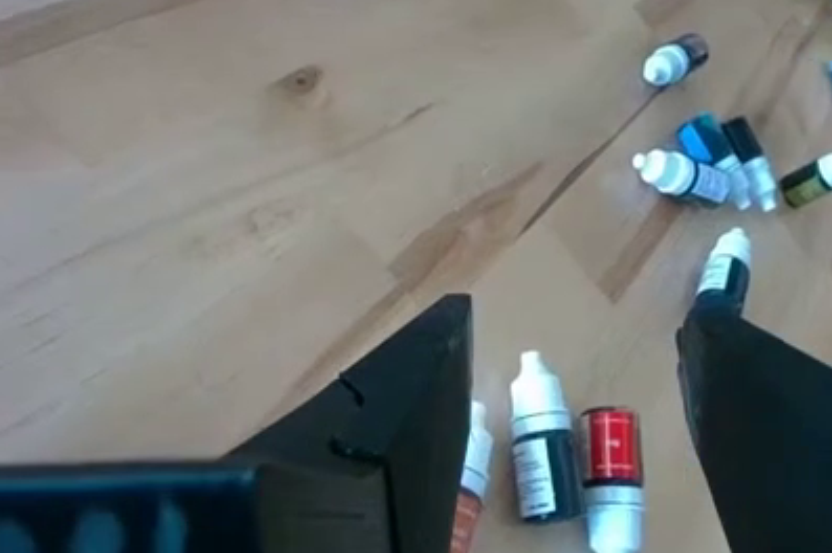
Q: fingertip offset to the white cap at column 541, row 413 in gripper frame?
0.2 inches left, then 3.0 inches down, then 3.2 inches forward.
